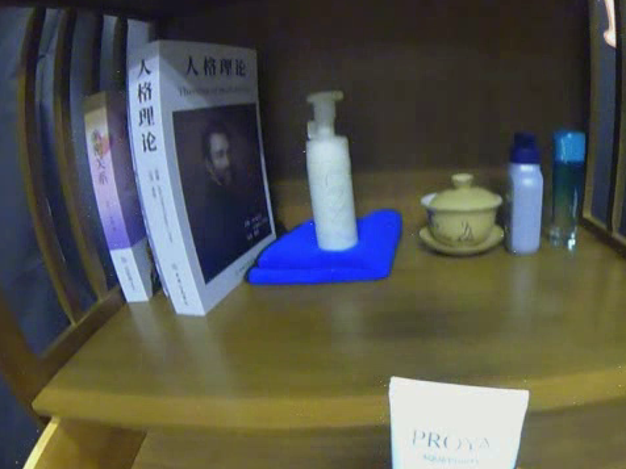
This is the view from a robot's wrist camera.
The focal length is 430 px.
Measured from the camera, the lidded tea cup at column 460, row 214 is 39 centimetres away.
Looking through the camera, the blue cloth at column 332, row 264 is about 40 centimetres away.
In the real scene, the lidded tea cup at column 460, row 214 and the spot at pixel column 608, row 453 are separated by 28 centimetres, point to point.
